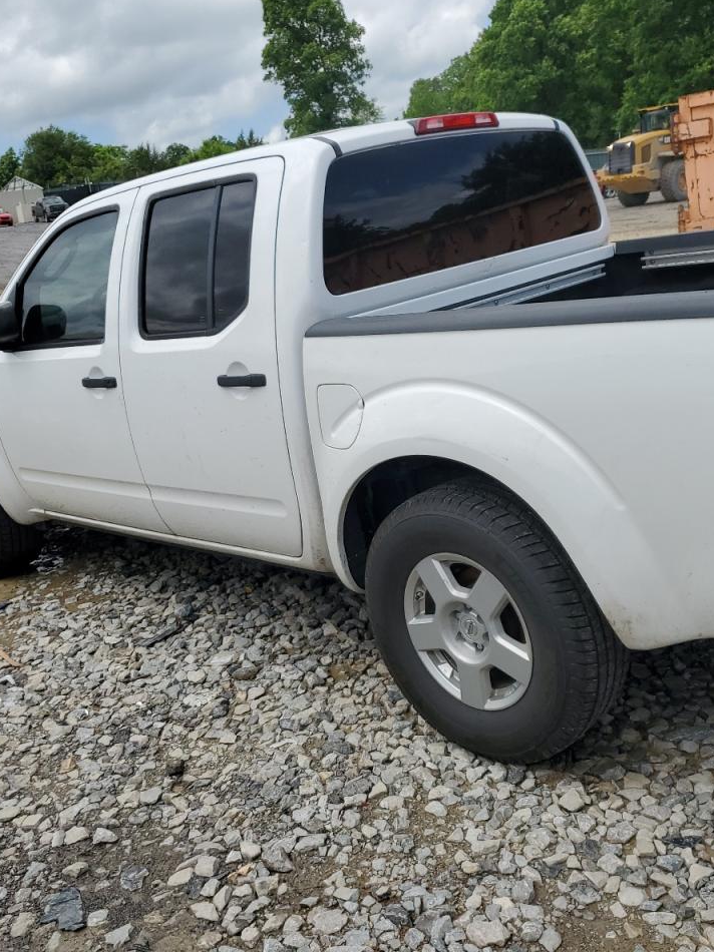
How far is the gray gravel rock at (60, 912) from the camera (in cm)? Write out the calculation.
Endpoints: (41, 916), (85, 916)
Actual span ≈ 11.7 cm
Span in the image = 85 - 41 = 44 px
Focal length ≈ 1090 px
Distance = focal length * actual span / span in the image = 1090 * 11.7 / 44 = 289.8 cm
